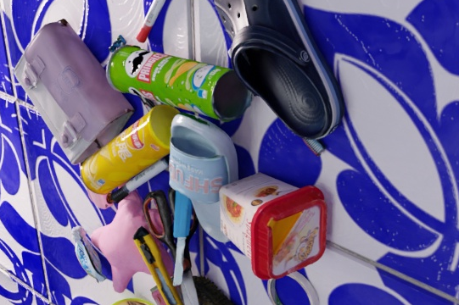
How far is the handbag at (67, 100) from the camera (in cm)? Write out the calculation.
Edges: (32, 38), (109, 142)
Real size parallel to the image plane ≈ 21.1 cm
Size in pixels = sqrt((109 - 32)^2 + (142 - 38)^2) = 129 px
Focal length ≈ 780 px
Depth = focal length * real size / size in pixels = 780 * 21.1 / 129 = 127.6 cm
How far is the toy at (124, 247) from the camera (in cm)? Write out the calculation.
Edges: (117, 205), (147, 272)
Real size parallel to the image plane ≈ 12.6 cm
Size in pixels = sqrt((147 - 117)^2 + (272 - 205)^2) = 73 px
Depth = focal length * real size / size in pixels = 780 * 12.6 / 73 = 134.6 cm
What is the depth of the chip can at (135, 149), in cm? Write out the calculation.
Edges: (84, 184), (179, 111)
Real size parallel to the image plane ≈ 18.7 cm
Size in pixels = sqrt((179 - 84)^2 + (184 - 111)^2) = 120 px
Depth = focal length * real size / size in pixels = 780 * 18.7 / 120 = 121.5 cm
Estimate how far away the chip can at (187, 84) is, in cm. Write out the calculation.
Edges: (105, 61), (249, 103)
Real size parallel to the image plane ≈ 20.7 cm
Size in pixels = sqrt((249 - 105)^2 + (103 - 61)^2) = 150 px
Depth = focal length * real size / size in pixels = 780 * 20.7 / 150 = 107.6 cm
